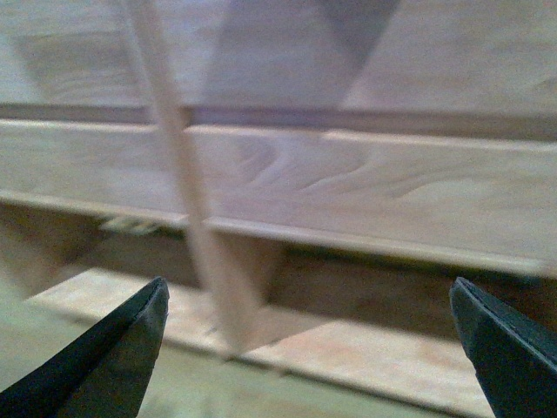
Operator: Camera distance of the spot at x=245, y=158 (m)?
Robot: Approx. 0.421 m.
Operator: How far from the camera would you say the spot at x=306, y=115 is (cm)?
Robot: Approx. 36.5 cm.
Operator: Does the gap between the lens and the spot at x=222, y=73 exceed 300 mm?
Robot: Yes.
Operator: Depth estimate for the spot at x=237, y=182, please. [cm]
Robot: Approx. 44.9 cm.
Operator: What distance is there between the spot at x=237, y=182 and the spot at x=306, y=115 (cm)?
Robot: Approx. 13.4 cm.
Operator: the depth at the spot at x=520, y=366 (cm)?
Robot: Approx. 7.5 cm.
